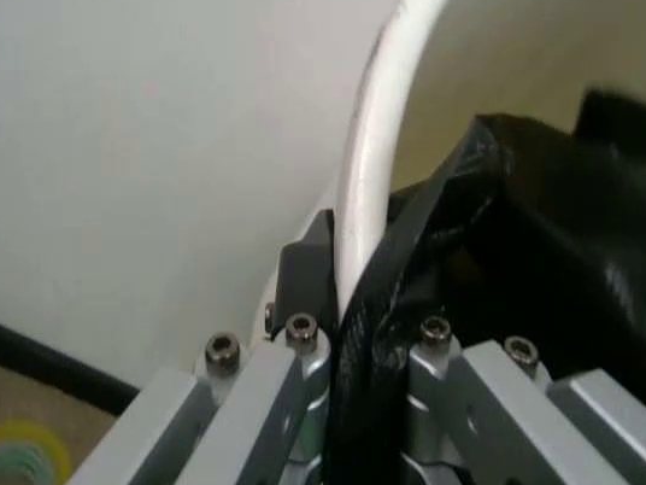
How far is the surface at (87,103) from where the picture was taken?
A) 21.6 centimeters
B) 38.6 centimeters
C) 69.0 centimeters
B

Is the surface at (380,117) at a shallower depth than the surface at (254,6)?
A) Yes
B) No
A

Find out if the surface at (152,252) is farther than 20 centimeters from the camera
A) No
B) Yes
B

